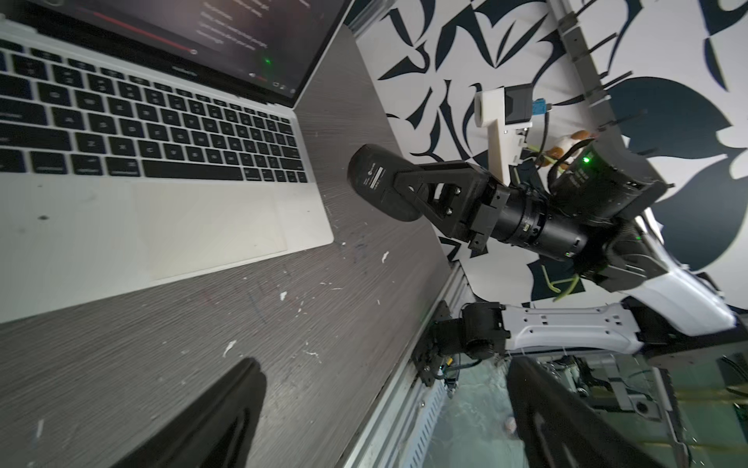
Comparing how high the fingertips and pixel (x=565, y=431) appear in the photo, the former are higher.
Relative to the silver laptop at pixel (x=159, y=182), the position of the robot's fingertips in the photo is lower.
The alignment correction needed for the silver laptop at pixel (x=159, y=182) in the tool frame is 0.208 m to the left and 0.010 m up.
